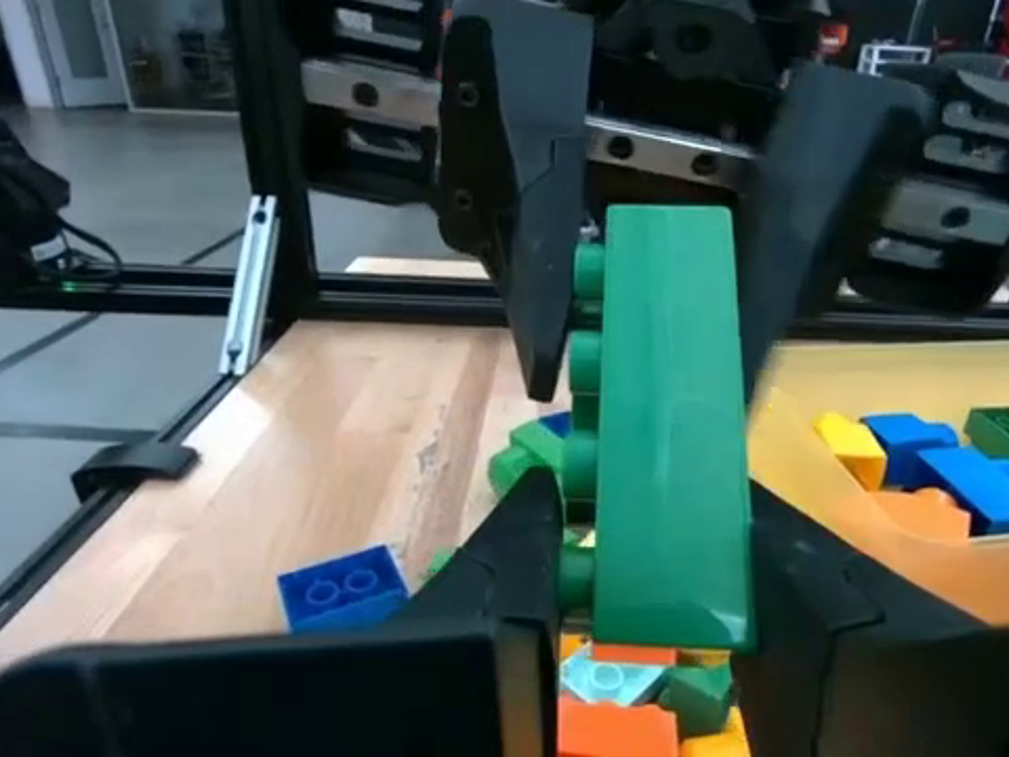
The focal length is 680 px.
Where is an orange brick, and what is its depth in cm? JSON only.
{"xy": [604, 728], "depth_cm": 22.2}
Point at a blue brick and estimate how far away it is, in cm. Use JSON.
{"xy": [343, 591], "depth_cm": 29.3}
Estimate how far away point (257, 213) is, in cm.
54.2
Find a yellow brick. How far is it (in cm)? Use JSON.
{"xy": [852, 442], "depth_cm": 39.1}
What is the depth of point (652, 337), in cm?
9.1
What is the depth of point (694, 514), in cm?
8.1
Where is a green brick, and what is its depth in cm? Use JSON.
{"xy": [675, 507], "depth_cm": 8.1}
